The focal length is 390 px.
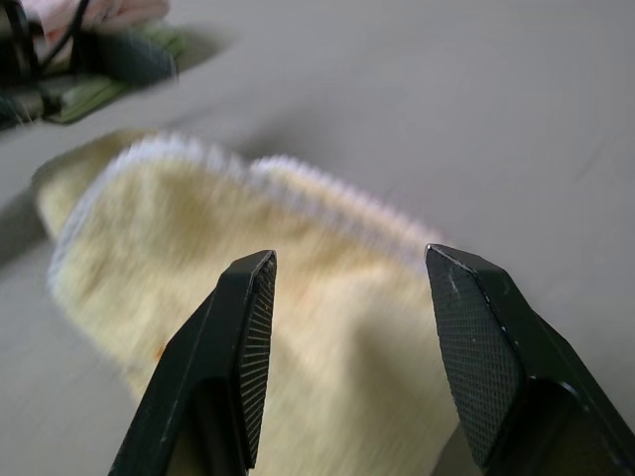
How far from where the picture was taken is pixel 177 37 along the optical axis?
15.67 inches

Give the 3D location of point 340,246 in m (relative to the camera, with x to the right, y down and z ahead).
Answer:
(0.011, 0.004, 0.156)

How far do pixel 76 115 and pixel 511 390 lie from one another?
42.1cm

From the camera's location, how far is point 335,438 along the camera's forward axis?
0.118 m

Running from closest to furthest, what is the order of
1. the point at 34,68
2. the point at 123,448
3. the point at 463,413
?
the point at 123,448
the point at 463,413
the point at 34,68

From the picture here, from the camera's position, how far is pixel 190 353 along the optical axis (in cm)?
6.4

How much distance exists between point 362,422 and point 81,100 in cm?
38.2

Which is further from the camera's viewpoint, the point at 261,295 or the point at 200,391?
the point at 261,295

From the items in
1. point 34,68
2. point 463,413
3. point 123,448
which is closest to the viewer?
point 123,448

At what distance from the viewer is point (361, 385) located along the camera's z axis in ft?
0.410

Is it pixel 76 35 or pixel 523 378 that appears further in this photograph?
pixel 76 35

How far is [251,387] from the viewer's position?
68 mm

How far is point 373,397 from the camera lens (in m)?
0.122

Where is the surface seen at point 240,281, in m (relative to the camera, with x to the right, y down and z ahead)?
(-0.014, 0.009, 0.077)

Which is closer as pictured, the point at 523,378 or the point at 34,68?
the point at 523,378

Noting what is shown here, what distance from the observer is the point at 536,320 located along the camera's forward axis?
0.216ft

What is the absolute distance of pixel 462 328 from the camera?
7.8 cm

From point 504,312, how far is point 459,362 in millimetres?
18

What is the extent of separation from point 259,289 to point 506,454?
0.052 metres

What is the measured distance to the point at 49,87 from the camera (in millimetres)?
195

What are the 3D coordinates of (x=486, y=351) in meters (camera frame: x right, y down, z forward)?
(0.030, 0.020, 0.068)

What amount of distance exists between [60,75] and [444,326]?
220mm
